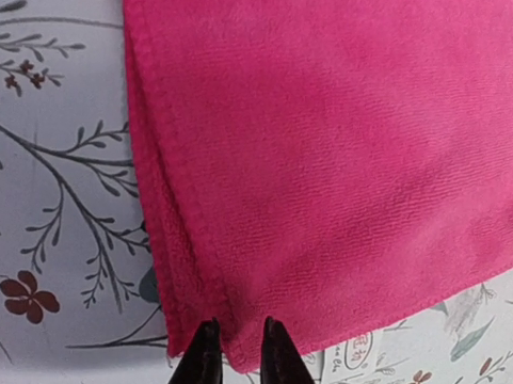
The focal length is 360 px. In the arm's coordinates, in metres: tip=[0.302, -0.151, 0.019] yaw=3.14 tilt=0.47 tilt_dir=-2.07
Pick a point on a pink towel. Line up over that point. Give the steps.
Pink towel: at (356, 99)
Spot straight below the gripper: (230, 310)
Gap right in the image ≈ 0.038 m
Gap up in the image ≈ 0.067 m
Image right, in the arm's axes = (cos(yaw), sin(yaw)) = (cos(3.14), sin(3.14)) = (-1.000, 0.002)
Image up, in the arm's axes = (-sin(yaw), cos(yaw)) = (-0.002, -1.000)
Move = gap right × image right + gap up × image up = 0.038 × (-1.000, 0.002) + 0.067 × (-0.002, -1.000) = (-0.038, -0.067) m
Goal = tip + move = (0.302, -0.151) + (-0.038, -0.067) = (0.264, -0.218) m
Distance to move = √((-0.038)² + (-0.067)²) = 0.077 m
Lined up to begin with (within 0.02 m)? 0.077 ≥ 0.02, so no
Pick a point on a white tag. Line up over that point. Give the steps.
White tag: at (352, 358)
Spot straight below the gripper: (230, 310)
Gap right in the image ≈ 0.048 m
Gap up in the image ≈ -0.030 m
Image right, in the arm's axes = (cos(yaw), sin(yaw)) = (cos(3.14), sin(3.14)) = (-1.000, 0.002)
Image up, in the arm's axes = (-sin(yaw), cos(yaw)) = (-0.002, -1.000)
Move = gap right × image right + gap up × image up = 0.048 × (-1.000, 0.002) + (-0.030) × (-0.002, -1.000) = (-0.048, 0.030) m
Goal = tip + move = (0.302, -0.151) + (-0.048, 0.030) = (0.254, -0.121) m
Distance to move = √((-0.048)² + 0.030²) = 0.057 m
Lined up to begin with (within 0.02 m)? 0.057 ≥ 0.02, so no
